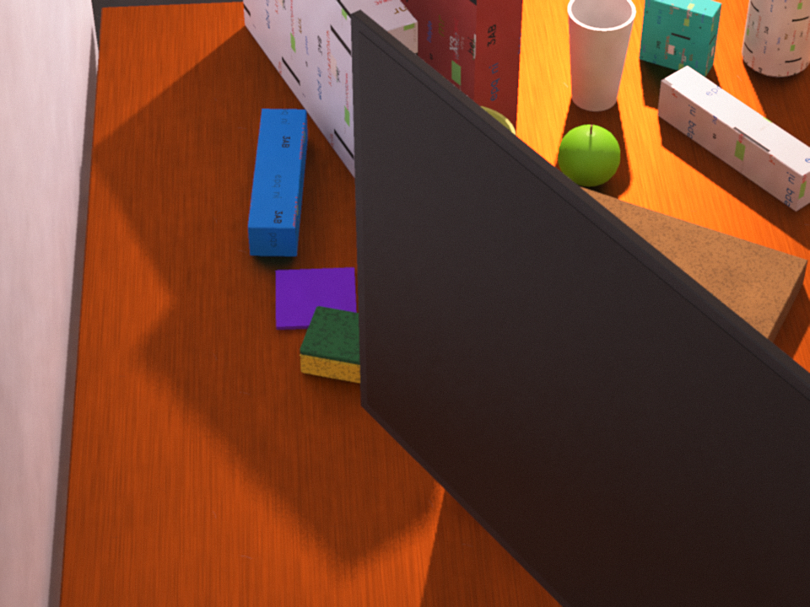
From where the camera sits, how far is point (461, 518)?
162.9 cm

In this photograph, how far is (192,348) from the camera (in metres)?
1.76

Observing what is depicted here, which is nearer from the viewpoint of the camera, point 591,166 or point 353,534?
point 353,534

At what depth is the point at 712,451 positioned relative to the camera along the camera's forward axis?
114.3 centimetres

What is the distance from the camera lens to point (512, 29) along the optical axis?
186.0cm

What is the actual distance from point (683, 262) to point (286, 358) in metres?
0.37

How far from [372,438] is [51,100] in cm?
41.8

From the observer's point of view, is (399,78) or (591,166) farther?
(591,166)

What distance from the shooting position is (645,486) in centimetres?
122.6

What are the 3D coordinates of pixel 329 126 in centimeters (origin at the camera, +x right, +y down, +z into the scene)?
(-7.5, -17.4, 194.5)

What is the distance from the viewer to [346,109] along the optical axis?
6.169ft

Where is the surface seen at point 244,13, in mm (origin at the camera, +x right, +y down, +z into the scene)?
(-170, -308, 2086)

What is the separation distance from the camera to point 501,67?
1883 millimetres

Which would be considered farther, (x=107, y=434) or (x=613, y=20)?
(x=613, y=20)

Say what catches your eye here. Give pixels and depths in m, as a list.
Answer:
- tile [311,294]: 1.808 m
- box [737,136]: 1.906 m

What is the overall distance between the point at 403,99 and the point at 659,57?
0.84m

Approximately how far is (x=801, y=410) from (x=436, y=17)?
0.90 meters

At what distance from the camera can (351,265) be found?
6.038 ft
